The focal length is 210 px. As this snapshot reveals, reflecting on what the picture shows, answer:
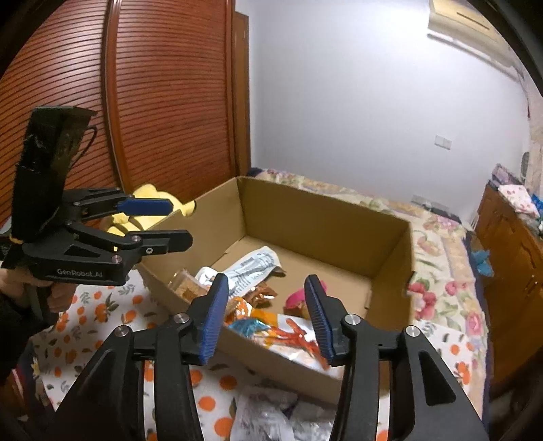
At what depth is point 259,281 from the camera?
1.008 feet

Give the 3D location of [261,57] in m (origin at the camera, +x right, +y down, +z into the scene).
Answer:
(-0.046, -1.688, 1.608)

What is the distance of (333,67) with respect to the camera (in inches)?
54.36

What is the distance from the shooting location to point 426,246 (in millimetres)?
784

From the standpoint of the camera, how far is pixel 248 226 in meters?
0.41

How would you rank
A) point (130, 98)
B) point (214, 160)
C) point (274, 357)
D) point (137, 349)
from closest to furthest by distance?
point (137, 349), point (274, 357), point (130, 98), point (214, 160)

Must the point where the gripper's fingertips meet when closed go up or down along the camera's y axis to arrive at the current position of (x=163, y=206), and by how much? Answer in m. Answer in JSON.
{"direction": "up", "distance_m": 0.056}

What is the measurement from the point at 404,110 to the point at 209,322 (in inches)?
77.43

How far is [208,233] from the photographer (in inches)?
13.16

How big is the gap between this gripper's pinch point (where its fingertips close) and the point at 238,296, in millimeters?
167

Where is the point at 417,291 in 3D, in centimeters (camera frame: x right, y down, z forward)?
(54.6, 23.9, 57.9)

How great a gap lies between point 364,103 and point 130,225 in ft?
6.13

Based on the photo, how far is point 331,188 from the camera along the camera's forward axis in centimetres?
125.0

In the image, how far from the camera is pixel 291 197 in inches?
13.19

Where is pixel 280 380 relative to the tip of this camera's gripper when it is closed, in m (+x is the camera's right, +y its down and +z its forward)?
(0.014, 0.124, 0.042)

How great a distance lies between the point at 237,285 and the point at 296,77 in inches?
78.05

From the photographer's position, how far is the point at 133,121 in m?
0.63

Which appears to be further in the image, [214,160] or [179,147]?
[214,160]

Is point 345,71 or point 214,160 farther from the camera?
point 345,71

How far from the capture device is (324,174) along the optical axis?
6.547 ft

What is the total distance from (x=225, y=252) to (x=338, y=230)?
0.669 feet

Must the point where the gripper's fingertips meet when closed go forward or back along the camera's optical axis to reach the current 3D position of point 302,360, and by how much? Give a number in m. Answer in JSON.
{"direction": "forward", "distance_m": 0.067}

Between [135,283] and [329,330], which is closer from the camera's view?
[329,330]

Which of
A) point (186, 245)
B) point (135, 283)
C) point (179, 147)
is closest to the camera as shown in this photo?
point (186, 245)

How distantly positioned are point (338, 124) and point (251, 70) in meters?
1.06

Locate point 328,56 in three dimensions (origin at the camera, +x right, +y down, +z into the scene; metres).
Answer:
(0.549, -1.484, 1.339)

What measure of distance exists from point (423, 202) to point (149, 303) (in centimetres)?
215.0
